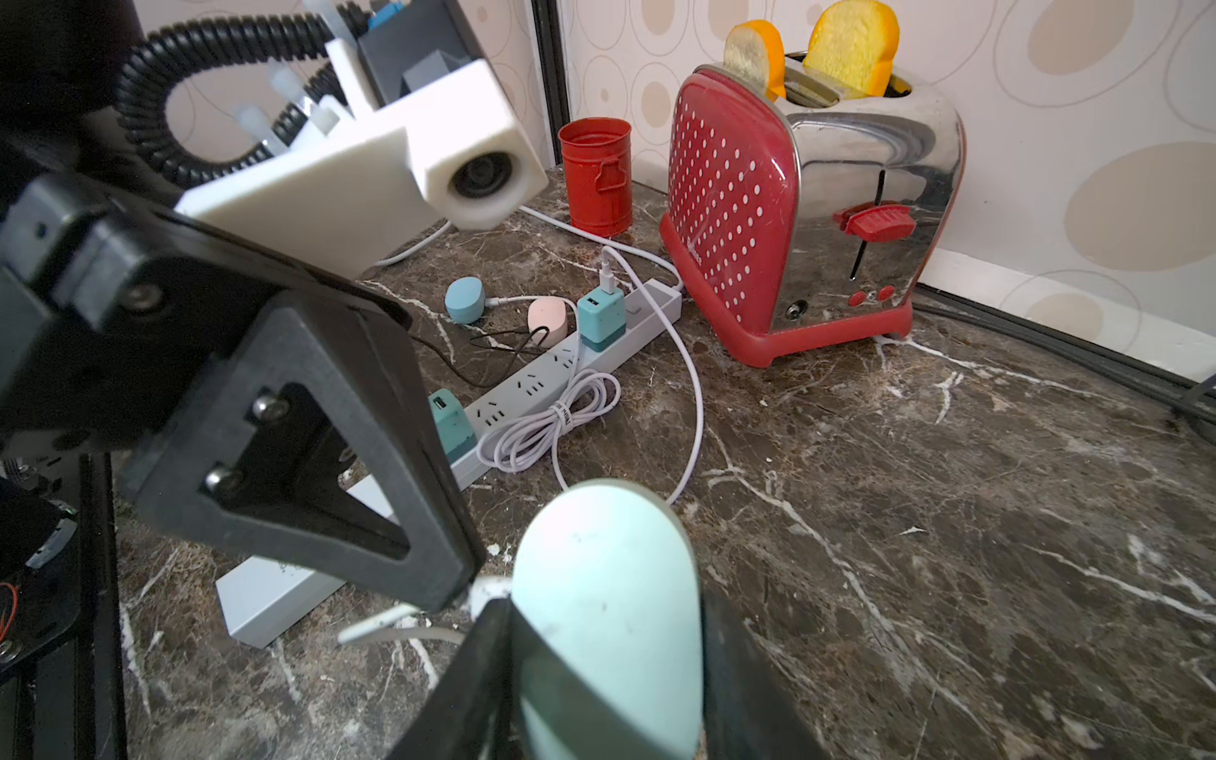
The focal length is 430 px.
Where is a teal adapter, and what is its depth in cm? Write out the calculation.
Pixel: (458, 439)
Edge pixels: (439, 390), (463, 453)
Size in pixels = √((463 - 439)² + (453 - 390)²) = 67 px
Physical size ≈ 4.9 cm
Distance from the camera = focal length · physical size / size in pixels = 430 · 4.9 / 67 = 31.4 cm
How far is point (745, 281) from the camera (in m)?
0.363
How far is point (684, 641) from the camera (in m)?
0.084
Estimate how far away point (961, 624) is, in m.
0.259
